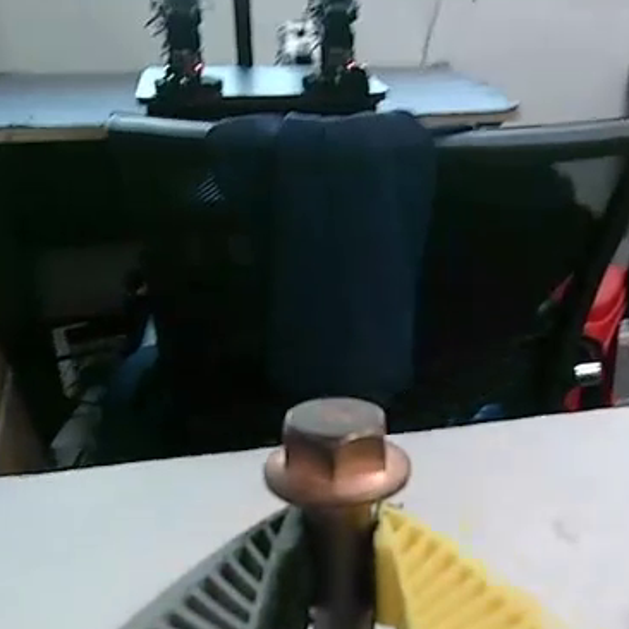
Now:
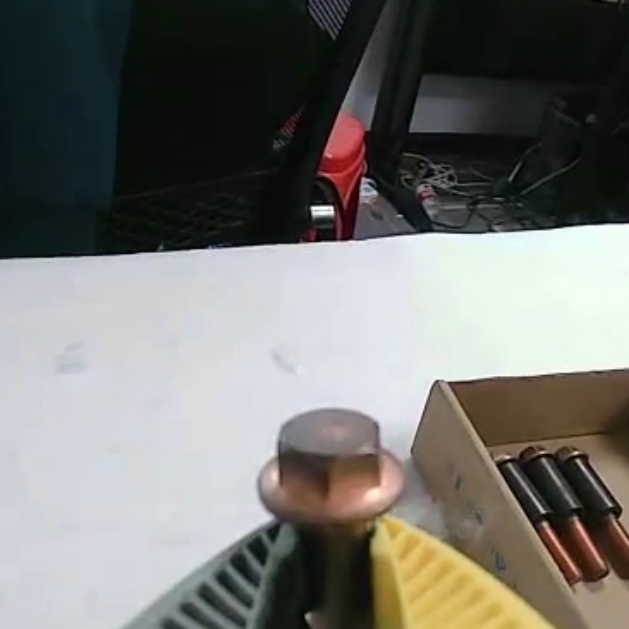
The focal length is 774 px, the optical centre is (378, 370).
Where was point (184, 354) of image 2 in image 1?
[474, 523]
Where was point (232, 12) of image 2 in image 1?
[506, 213]
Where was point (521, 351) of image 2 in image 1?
out of view
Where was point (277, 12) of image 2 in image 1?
[545, 206]
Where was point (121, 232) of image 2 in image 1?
[406, 399]
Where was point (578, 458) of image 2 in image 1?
out of view
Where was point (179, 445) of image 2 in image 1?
hidden
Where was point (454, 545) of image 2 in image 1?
out of view
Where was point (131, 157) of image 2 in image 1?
[418, 337]
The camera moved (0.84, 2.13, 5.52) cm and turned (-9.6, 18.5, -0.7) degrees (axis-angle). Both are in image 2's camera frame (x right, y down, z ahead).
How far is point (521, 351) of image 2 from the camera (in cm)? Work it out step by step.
In image 1: out of view, so can't triangulate
Depth ≈ 49.7 cm
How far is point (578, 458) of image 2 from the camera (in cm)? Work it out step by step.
In image 1: out of view, so can't triangulate
Depth ≈ 39.7 cm
